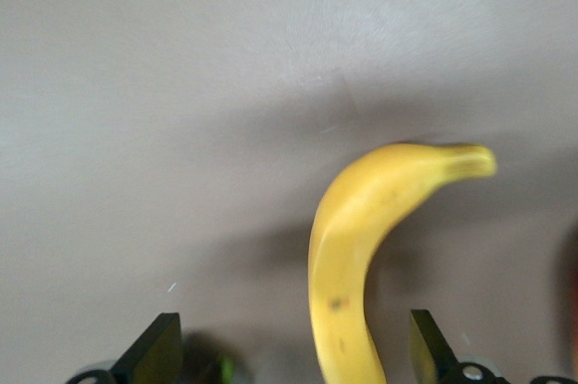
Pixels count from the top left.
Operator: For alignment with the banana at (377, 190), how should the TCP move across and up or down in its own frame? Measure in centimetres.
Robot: It's 3.8 centimetres to the right and 5.2 centimetres up in the gripper's frame.
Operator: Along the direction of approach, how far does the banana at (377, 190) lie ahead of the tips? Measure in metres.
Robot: The banana at (377, 190) is 0.032 metres ahead.
